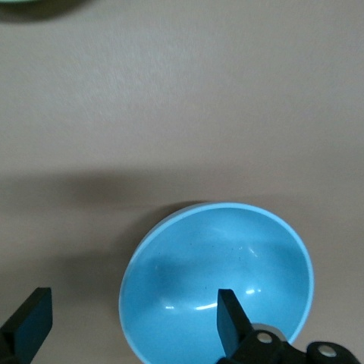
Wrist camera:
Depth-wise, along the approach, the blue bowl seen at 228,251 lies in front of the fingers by 7.1 cm.
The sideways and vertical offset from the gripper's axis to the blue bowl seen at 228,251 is 6.9 cm to the right and 0.3 cm up.
